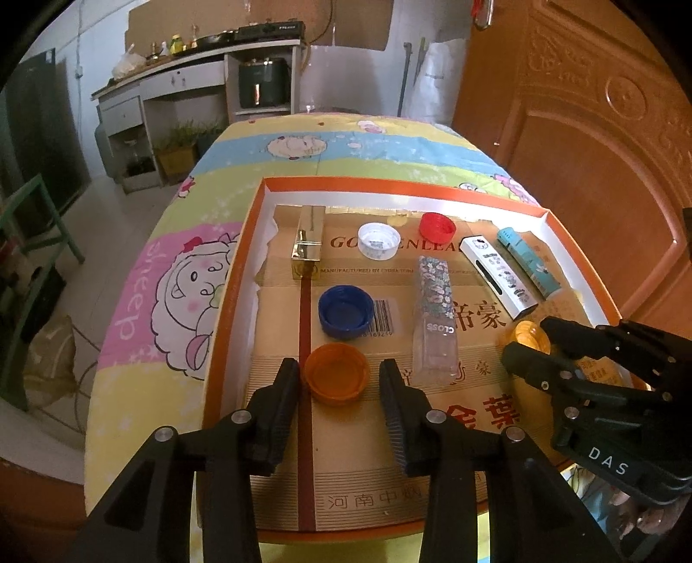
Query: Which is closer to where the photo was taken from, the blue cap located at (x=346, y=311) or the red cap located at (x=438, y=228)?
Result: the blue cap
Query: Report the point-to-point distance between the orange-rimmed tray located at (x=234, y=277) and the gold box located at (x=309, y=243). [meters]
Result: 0.056 metres
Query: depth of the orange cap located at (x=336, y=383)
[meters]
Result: 0.121 metres
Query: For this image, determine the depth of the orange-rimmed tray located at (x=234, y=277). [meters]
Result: 0.135 metres
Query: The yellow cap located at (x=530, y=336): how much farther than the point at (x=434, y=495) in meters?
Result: 0.092 metres
